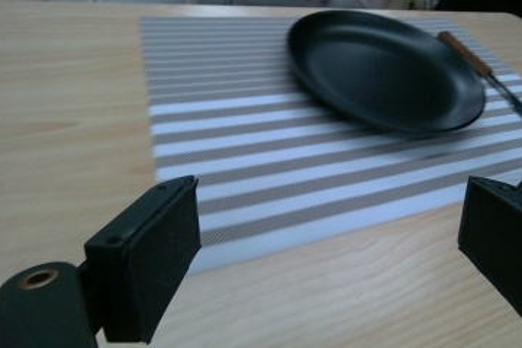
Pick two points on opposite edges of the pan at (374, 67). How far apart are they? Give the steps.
Physical size ≈ 21.5 cm
Edge pixels: (287, 36), (482, 109)
Size in the image = √((482 - 287)² + (109 - 36)²) = 208 px
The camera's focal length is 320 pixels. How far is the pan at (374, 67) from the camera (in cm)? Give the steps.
Distance = focal length × physical size / size in the image = 320 × 21.5 / 208 = 33.1 cm
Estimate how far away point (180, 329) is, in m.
0.169
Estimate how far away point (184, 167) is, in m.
0.234
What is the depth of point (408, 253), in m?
0.224
